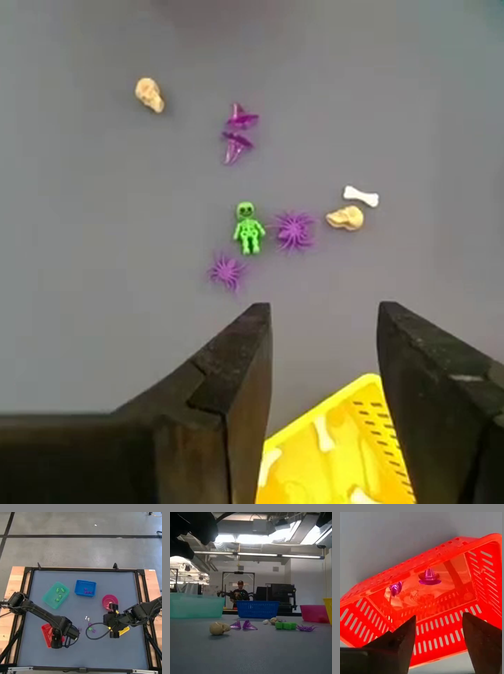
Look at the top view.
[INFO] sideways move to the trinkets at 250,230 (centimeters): left by 3
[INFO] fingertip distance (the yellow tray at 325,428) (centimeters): 20
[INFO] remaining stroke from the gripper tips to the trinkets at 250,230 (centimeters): 19
